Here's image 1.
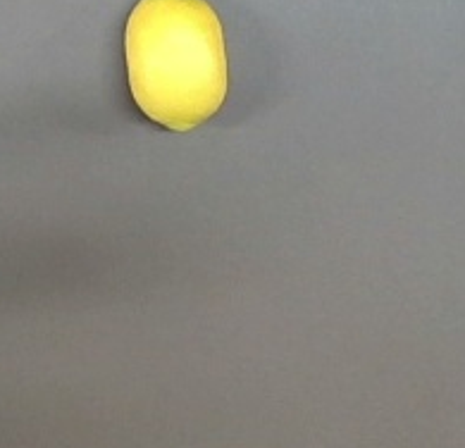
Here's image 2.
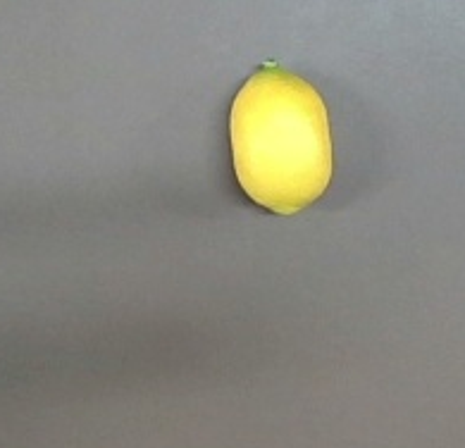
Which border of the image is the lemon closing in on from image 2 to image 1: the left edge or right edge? left edge
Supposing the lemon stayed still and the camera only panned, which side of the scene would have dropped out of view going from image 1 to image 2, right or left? right
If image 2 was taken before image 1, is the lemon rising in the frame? yes
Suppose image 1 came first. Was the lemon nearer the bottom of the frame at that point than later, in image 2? no
